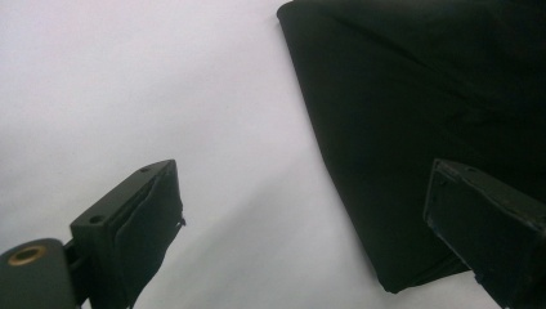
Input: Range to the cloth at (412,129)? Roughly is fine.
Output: 7 in.
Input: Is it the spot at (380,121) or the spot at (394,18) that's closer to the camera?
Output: The spot at (380,121).
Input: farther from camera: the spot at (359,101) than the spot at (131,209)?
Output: Yep.
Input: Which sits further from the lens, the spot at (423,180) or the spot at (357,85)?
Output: The spot at (357,85).
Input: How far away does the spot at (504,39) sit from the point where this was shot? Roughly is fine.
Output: 8 in.
